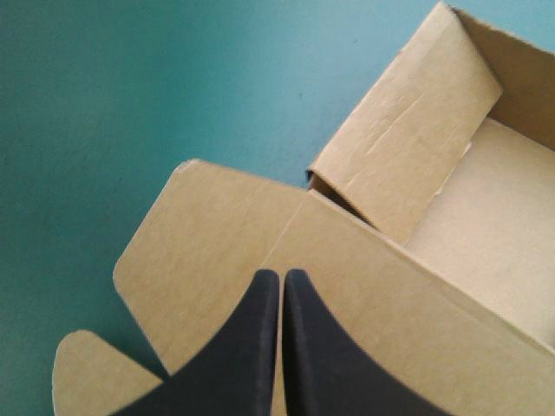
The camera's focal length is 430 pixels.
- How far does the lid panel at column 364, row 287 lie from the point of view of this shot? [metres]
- That's 0.278 m.
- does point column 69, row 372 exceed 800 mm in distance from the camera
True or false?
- false
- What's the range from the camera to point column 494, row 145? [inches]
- Point column 494, row 145 sits about 15.9 in away.
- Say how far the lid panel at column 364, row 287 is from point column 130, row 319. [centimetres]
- My estimate is 21.0 cm.
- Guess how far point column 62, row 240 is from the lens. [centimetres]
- The camera is 39.9 cm from point column 62, row 240.
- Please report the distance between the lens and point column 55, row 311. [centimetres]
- That's 37.7 cm.
